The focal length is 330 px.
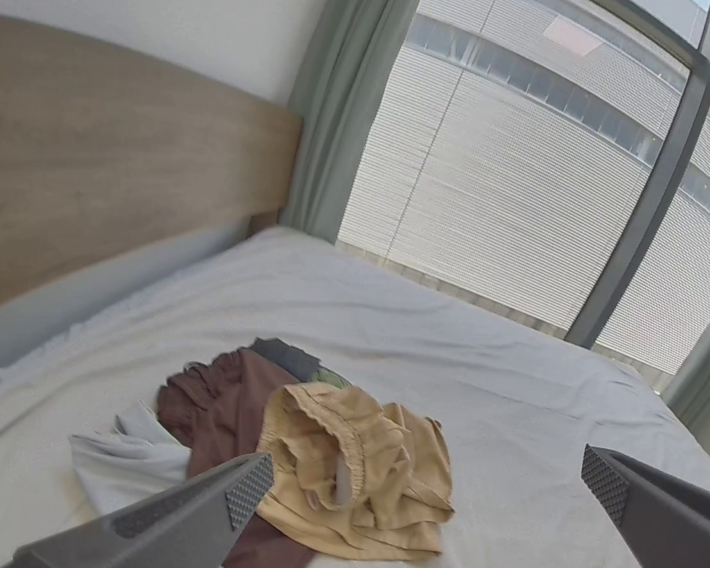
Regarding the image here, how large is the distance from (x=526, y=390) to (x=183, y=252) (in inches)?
41.47

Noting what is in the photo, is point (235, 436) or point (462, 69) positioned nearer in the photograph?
point (235, 436)

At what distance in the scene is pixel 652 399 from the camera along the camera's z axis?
3.514 feet

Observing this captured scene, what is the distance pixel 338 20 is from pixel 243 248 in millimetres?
979

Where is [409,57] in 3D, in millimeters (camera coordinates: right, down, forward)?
(206, -1012, 1299)

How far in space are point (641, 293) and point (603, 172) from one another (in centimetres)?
65.9

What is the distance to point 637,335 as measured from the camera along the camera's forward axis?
135.6 cm

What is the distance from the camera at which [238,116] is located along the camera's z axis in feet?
2.934

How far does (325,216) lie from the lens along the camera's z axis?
1447mm

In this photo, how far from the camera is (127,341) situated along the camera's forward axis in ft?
1.795

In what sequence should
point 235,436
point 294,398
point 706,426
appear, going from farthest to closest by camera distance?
point 706,426 → point 294,398 → point 235,436

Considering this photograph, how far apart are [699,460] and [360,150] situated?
5.924 feet

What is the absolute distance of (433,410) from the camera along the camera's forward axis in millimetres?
676

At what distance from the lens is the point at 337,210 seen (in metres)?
1.448

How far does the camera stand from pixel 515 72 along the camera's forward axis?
1.224 m

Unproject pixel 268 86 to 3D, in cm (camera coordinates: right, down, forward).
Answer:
(-32.6, -69.1, 108.2)

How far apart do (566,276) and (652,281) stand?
1.553 ft

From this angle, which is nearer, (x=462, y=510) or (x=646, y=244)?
(x=462, y=510)

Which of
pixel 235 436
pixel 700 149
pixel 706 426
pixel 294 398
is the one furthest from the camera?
pixel 706 426

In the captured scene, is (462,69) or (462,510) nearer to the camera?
(462,510)

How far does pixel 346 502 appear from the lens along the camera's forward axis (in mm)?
370

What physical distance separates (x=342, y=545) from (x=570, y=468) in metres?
0.551

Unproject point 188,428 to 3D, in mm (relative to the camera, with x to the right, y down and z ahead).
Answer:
(-228, 189, 412)
